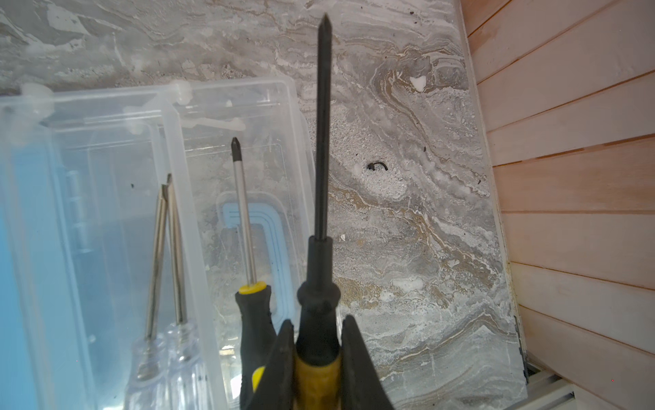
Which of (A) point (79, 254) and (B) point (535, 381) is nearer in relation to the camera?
(A) point (79, 254)

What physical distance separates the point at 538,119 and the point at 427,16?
18.1 centimetres

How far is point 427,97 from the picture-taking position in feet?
0.89

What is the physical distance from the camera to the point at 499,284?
0.935 ft

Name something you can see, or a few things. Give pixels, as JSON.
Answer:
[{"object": "yellow-collared screwdriver", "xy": [244, 213]}, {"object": "black screwdriver", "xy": [321, 142]}, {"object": "clear lid", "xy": [276, 117]}]

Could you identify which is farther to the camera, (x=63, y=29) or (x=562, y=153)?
(x=562, y=153)

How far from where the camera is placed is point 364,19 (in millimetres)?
261

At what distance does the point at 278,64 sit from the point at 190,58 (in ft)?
0.28

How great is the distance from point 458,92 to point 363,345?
313mm

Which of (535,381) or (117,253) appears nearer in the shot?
(117,253)

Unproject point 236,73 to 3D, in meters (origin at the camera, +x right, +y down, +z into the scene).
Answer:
(-0.077, -0.123, 0.234)

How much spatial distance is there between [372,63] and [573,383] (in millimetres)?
460

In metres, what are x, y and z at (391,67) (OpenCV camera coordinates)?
(0.093, -0.146, 0.265)

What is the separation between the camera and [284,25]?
0.801 ft

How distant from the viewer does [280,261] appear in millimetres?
238

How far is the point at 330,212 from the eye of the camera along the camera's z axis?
0.25 m

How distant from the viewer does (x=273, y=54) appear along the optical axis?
0.793 feet

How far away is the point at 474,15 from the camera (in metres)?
0.33
